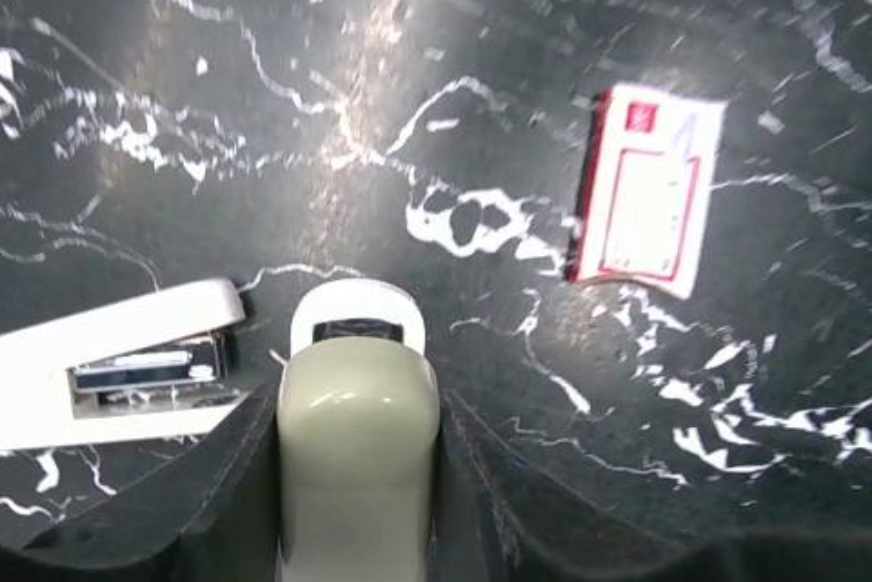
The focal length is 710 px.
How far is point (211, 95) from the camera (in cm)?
25.7
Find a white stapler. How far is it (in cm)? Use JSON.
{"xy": [131, 370], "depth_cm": 24.3}
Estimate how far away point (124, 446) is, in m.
0.271
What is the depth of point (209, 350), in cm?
24.4
